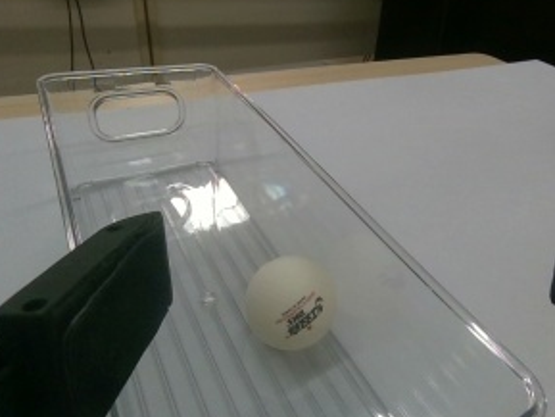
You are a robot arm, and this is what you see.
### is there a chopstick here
No.

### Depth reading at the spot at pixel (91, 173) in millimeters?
283 mm.

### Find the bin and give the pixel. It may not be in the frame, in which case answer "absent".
(139, 116)

